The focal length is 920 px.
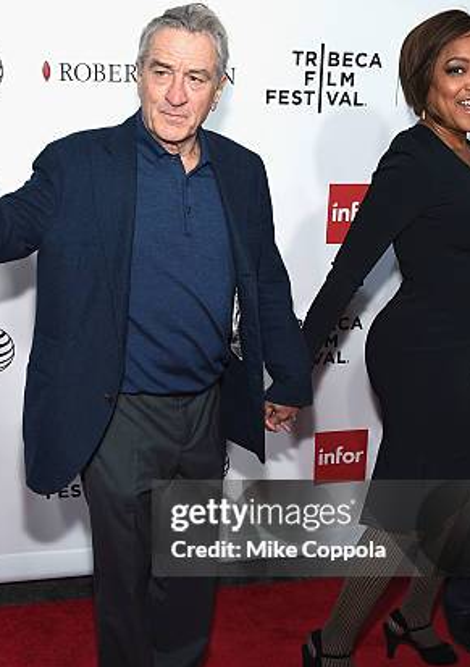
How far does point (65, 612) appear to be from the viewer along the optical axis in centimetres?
286

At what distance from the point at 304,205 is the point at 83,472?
125 cm

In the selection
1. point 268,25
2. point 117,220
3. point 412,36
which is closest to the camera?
point 117,220

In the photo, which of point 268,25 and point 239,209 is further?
point 268,25

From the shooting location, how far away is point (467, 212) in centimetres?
210

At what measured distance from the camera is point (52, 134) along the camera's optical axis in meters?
2.65

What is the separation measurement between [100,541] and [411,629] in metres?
1.08

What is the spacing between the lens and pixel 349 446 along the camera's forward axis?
316 centimetres

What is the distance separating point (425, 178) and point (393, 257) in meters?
0.95

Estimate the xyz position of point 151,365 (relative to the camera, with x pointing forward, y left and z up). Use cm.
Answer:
(195, 18, -7)

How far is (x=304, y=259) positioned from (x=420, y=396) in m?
0.88

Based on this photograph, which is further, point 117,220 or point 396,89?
point 396,89

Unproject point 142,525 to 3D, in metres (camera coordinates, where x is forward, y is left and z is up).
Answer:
(2.02, 0.20, -0.42)

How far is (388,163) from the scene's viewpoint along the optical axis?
216cm

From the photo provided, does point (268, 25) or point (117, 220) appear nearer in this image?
point (117, 220)

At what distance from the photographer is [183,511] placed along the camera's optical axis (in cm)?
220

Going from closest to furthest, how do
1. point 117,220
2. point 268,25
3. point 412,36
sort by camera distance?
point 117,220 < point 412,36 < point 268,25

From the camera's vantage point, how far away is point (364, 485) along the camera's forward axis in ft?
10.6

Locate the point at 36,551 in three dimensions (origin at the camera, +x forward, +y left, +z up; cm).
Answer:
(297, 65, -71)

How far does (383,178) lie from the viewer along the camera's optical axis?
7.04 ft

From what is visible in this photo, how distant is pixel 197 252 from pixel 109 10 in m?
1.04

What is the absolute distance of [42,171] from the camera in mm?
1864

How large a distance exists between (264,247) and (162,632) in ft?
3.15
